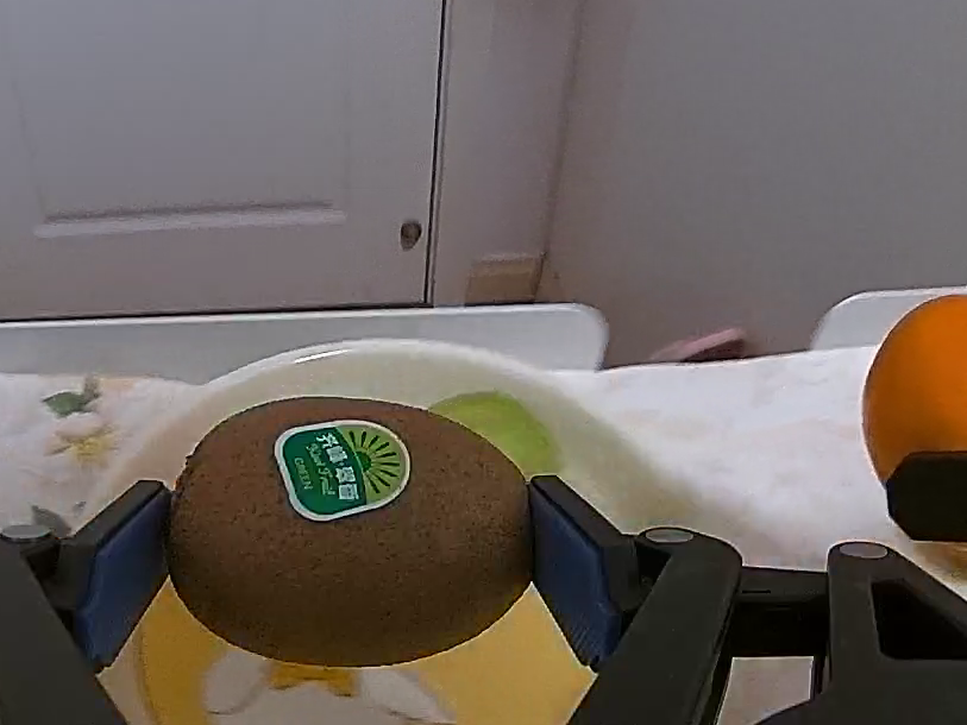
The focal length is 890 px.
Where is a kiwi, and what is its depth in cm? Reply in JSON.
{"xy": [350, 530], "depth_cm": 12.5}
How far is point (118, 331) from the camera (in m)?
0.324
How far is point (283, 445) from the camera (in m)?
0.136
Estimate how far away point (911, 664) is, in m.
0.064
